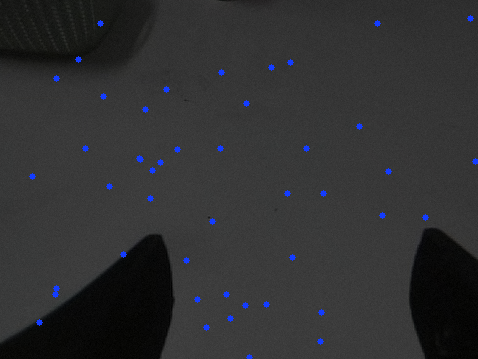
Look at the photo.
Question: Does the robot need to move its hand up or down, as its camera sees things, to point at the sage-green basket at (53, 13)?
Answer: It has to go up to point at the sage-green basket at (53, 13).

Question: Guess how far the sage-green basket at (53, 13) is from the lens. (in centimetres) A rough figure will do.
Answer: Approximately 42 cm.

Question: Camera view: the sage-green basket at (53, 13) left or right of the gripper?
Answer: I'd say left.

